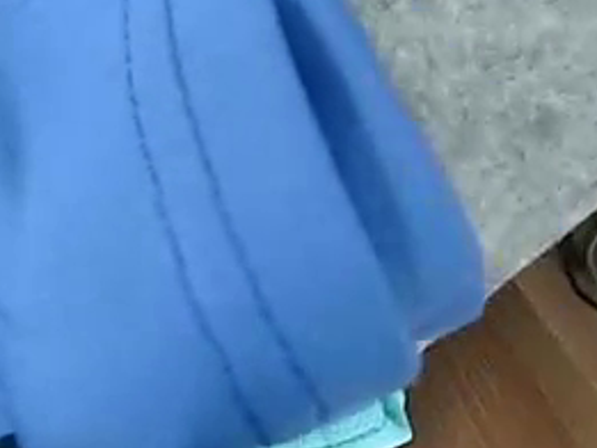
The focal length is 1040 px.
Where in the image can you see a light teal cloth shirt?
(335, 444)

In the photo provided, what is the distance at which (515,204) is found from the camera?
0.713ft

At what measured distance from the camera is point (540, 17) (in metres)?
0.20

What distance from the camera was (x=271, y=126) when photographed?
139mm

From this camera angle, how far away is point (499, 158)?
0.21m

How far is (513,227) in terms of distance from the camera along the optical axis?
0.718 feet
